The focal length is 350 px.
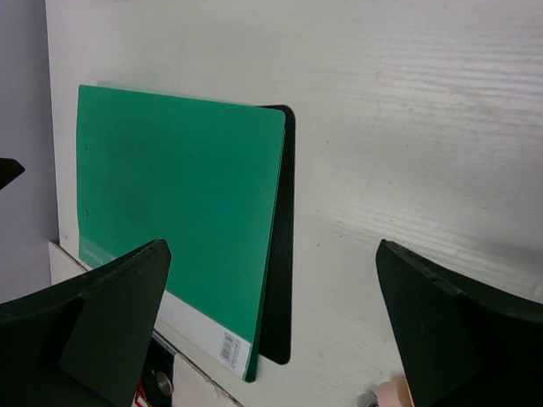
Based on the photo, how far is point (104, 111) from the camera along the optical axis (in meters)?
0.398

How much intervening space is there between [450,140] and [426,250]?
6.4 centimetres

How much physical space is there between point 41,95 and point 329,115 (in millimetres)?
539

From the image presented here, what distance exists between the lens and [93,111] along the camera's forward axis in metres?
0.413

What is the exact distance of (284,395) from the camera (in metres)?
0.302

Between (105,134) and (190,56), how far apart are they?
6.19 inches

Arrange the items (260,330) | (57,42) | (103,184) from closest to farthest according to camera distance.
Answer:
(260,330)
(103,184)
(57,42)

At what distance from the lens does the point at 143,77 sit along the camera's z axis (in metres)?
0.368

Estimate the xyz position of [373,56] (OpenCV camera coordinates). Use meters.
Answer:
(0.062, -0.089, 0.209)

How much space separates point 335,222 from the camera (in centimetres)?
24.3

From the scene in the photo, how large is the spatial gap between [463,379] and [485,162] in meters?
0.135

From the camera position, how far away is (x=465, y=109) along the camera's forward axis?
7.16 inches

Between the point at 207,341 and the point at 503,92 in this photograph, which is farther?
the point at 207,341

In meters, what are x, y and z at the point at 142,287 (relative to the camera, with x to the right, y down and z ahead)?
(-0.045, 0.029, 0.121)

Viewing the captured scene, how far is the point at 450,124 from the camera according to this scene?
187 mm

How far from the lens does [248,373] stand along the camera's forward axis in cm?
32.1

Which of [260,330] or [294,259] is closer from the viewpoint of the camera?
[294,259]

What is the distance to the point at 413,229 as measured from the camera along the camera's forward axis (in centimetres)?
20.9

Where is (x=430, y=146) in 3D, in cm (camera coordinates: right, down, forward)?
(9.0, -3.3, 19.6)

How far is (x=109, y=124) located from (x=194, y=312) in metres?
0.233

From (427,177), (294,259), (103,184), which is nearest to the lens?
(427,177)

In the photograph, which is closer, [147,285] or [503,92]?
[147,285]

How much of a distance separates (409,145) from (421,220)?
4.5 cm
